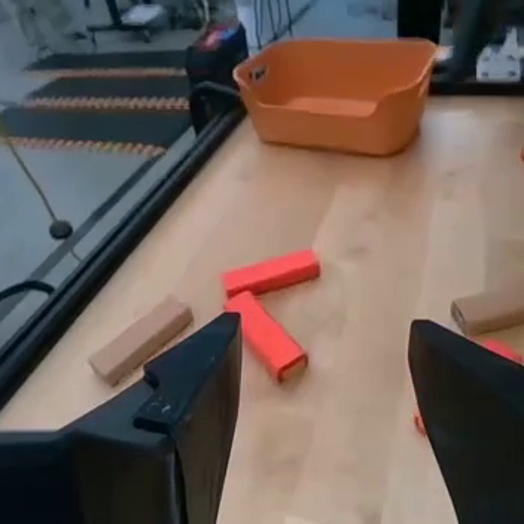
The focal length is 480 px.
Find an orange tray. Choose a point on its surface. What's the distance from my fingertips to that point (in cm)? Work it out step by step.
Where the fingertips would meet: at (334, 345), depth ≈ 11.0 cm
Orange tray: at (338, 94), depth ≈ 61.3 cm
Forward = object depth - fingertip depth = 61.3 - 11.0 = 50.3 cm
Right of the fingertips ≈ 5.2 cm
Down from the fingertips ≈ -23.1 cm
Total distance = sqrt(forward^2 + right^2 + down^2) = sqrt(50.3^2 + 5.2^2 + (-23.1)^2) = 55.6 cm
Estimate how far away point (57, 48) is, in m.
4.049
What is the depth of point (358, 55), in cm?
57.7
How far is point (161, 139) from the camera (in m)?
2.552
